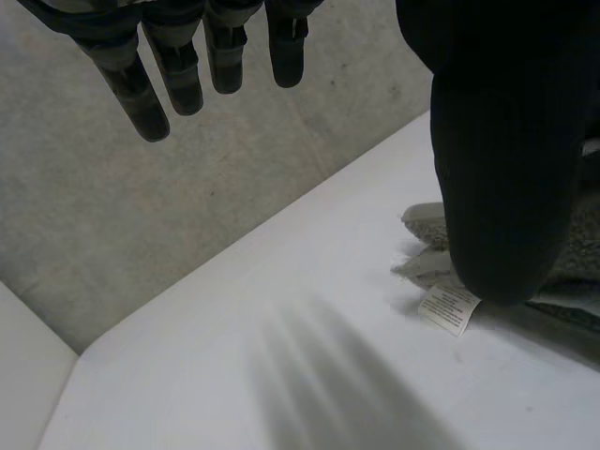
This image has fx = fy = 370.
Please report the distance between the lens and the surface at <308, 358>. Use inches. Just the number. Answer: 15.1
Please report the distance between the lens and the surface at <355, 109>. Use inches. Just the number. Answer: 28.8
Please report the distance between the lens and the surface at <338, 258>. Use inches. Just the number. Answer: 19.2
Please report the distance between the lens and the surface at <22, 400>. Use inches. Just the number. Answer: 18.6
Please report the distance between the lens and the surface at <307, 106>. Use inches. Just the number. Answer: 27.6
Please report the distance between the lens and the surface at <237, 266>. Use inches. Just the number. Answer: 24.5
